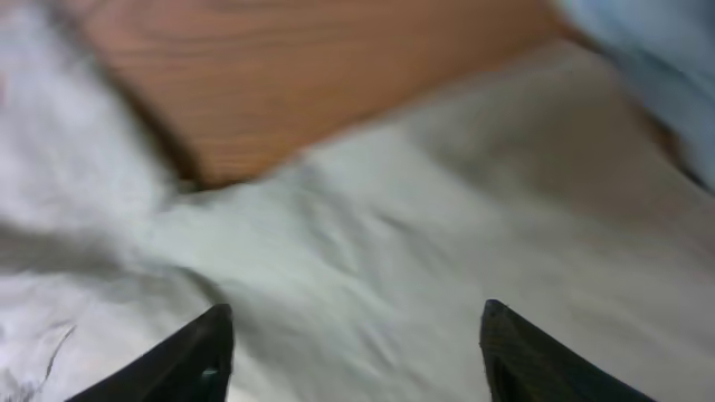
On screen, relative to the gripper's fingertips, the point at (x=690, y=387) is lower.
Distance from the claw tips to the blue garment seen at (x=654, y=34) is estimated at 198 mm.
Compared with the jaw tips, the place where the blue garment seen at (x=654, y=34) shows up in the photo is higher.
